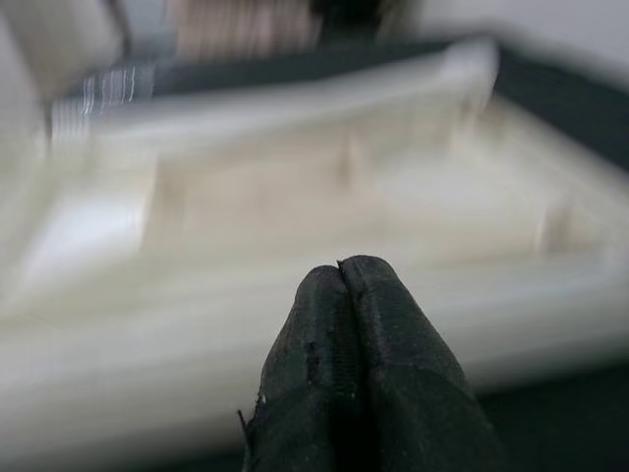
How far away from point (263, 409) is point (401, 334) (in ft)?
0.083

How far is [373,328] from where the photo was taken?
0.223 ft

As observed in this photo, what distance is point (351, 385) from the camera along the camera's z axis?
0.198 ft

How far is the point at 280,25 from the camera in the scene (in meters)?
0.955

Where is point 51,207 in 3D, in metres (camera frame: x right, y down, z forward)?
(-0.176, -0.019, 0.263)

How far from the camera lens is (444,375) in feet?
0.199

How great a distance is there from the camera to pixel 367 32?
88.1 cm

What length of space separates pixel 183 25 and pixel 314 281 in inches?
41.86

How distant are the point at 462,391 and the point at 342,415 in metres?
0.018

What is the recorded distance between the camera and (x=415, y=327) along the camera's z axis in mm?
68

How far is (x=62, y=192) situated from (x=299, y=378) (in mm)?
279

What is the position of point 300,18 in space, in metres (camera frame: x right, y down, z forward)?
(-0.042, -0.520, 0.949)

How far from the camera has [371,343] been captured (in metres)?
0.066

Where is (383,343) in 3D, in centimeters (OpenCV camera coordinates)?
(1.1, 1.7, 6.5)

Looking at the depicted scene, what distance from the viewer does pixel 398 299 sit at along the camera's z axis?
7.5 centimetres

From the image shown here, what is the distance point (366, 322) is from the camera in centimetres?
7.0
